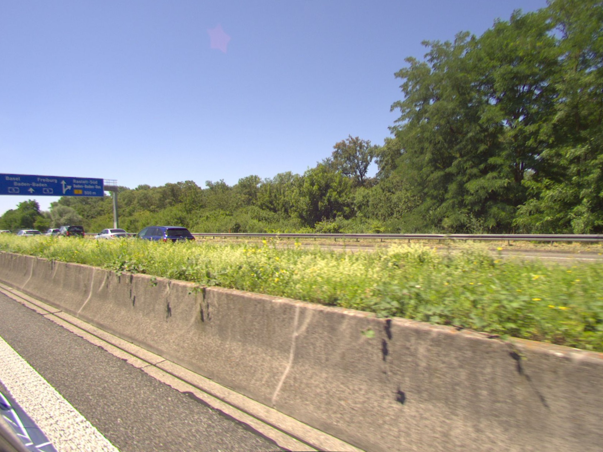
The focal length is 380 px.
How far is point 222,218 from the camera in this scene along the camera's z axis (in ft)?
148

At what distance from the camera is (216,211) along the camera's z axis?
186ft

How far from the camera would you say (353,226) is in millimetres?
33148

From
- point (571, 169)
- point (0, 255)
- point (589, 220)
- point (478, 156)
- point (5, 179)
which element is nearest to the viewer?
point (0, 255)

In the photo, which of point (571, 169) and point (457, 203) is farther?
point (457, 203)

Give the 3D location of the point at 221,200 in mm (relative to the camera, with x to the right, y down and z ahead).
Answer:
(-11640, -3671, 55313)

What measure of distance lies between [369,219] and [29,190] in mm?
47077

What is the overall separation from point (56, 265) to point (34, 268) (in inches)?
71.1

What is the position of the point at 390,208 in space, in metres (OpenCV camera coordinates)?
(7.40, -1.40, 30.88)

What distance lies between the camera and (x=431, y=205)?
79.5 ft

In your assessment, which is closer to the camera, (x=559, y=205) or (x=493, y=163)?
(x=559, y=205)

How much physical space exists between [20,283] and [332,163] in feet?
227

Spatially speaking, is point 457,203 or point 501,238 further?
point 457,203

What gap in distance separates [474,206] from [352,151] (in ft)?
171

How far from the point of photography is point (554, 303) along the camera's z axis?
230 cm

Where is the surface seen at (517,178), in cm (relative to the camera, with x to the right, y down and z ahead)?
(1435, -306, 2458)

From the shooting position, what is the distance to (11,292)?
9.41 metres

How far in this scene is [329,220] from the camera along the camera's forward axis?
3404 centimetres

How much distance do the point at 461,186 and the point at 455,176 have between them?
129 cm

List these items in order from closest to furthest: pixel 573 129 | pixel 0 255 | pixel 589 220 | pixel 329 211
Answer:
pixel 0 255
pixel 589 220
pixel 573 129
pixel 329 211

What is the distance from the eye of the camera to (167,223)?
51.6 meters

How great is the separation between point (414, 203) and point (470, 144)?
24.4ft

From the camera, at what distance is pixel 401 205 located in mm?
30195
